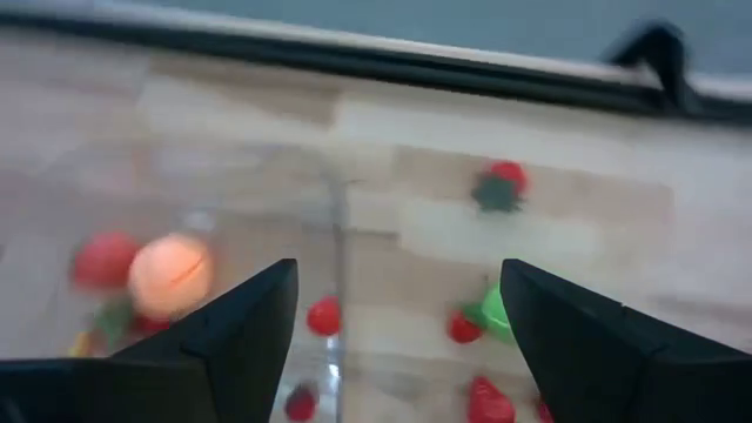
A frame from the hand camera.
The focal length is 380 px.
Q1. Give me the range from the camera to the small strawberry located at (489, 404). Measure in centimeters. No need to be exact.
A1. 26 centimeters

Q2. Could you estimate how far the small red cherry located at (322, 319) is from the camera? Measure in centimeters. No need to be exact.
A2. 27 centimeters

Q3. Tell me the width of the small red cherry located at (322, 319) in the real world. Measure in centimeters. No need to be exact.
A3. 2 centimeters

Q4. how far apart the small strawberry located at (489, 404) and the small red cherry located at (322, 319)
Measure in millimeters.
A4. 127 millimeters

